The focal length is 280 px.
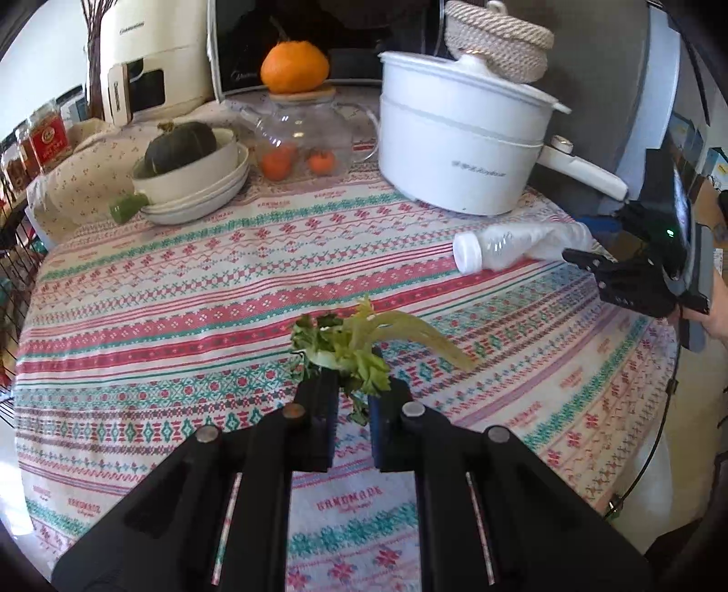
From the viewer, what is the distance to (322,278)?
0.809 ft

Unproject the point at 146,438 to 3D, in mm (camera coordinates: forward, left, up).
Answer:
(137, 146, -107)

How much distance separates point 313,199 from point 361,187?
2.66 inches

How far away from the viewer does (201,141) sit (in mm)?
268

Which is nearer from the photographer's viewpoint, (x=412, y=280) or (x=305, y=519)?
(x=305, y=519)

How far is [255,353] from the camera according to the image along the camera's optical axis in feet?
0.64

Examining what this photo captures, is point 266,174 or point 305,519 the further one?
point 266,174

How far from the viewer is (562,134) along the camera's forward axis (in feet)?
1.24

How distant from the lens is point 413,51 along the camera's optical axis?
32.5cm

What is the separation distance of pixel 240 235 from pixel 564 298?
358mm

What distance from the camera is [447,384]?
0.19m

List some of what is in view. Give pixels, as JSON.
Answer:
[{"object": "leafy green celery scrap", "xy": [360, 339]}]

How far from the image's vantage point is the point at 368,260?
0.26 m

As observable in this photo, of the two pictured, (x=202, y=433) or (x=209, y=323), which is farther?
(x=209, y=323)

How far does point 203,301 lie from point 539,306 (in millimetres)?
317

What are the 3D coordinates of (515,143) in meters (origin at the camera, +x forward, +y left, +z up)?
(0.226, -0.169, 0.149)

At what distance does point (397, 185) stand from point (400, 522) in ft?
1.10

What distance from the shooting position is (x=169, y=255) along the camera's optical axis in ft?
0.84
